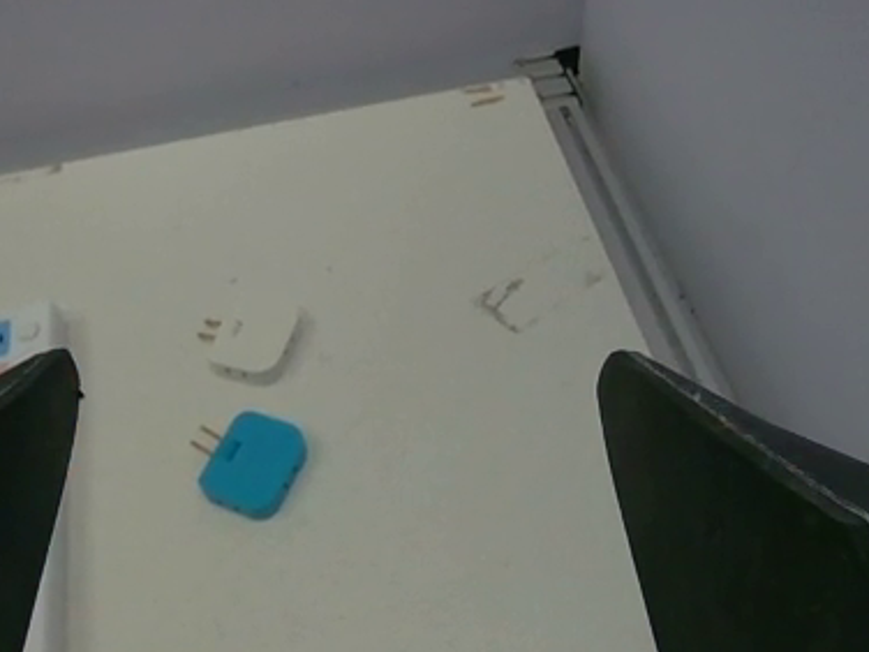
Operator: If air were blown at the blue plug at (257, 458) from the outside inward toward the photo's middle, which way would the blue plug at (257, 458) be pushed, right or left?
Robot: right
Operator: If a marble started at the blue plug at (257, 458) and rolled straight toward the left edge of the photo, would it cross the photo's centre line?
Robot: no
